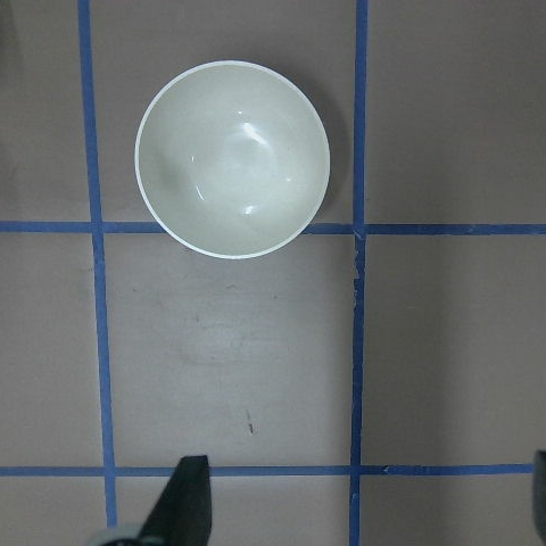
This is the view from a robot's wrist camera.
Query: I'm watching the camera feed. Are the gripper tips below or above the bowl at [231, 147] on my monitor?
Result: Below.
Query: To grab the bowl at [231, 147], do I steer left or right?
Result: Left!
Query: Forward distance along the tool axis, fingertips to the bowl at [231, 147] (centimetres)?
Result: Approx. 33.0 cm.
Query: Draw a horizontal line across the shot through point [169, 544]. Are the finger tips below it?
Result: No.
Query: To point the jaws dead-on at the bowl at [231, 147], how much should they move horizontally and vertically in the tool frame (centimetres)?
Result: 10.1 cm left, then 13.6 cm up.
